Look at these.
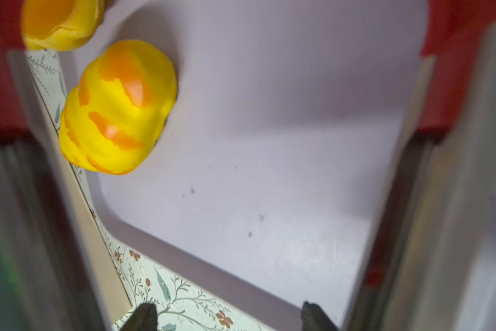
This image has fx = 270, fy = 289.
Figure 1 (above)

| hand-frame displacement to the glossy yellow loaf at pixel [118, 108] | 0.056 m left, 0.050 m up and 0.076 m forward |
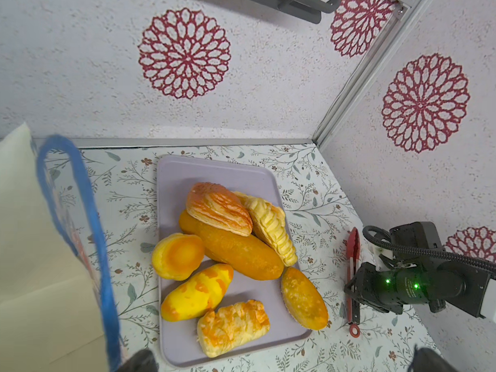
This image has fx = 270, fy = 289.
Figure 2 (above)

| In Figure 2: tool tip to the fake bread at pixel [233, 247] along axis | 0.338 m |
